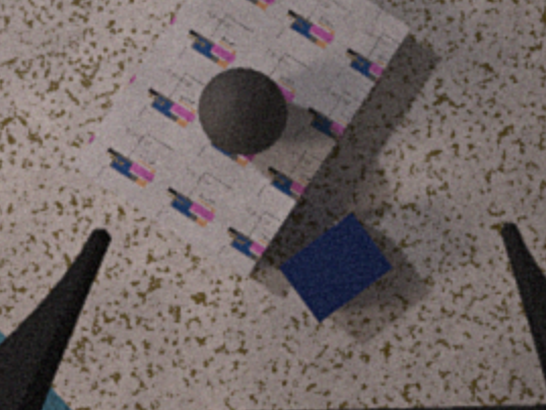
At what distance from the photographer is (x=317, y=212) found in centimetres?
34.4

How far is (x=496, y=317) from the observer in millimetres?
320

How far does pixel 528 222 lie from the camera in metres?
0.316

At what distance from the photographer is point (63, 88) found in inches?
14.88

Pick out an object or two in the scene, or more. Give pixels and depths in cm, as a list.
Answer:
- block (335, 266): 31.3 cm
- book (270, 35): 32.7 cm
- ball (242, 110): 27.2 cm

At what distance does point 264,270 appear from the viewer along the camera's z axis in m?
0.350

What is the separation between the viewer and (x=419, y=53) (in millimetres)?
331
